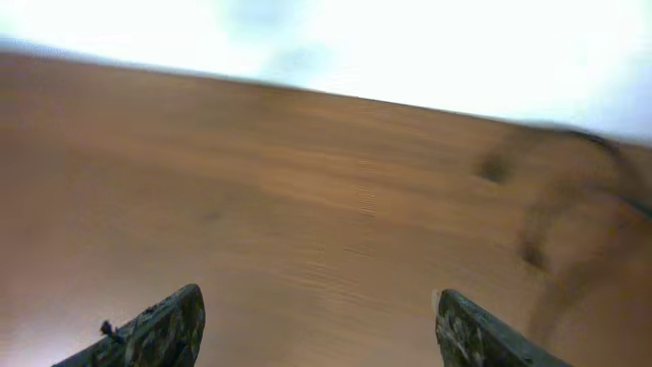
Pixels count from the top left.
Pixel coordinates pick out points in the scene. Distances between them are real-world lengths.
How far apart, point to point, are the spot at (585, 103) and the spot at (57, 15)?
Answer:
674 millimeters
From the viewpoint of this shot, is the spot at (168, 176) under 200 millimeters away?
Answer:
no
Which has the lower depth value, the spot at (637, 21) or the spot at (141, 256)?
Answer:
the spot at (637, 21)
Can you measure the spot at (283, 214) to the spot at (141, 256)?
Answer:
198 millimeters
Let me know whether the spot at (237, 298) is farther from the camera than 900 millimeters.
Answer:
no
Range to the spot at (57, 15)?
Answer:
466 millimeters
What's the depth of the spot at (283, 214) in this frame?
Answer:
411 millimeters
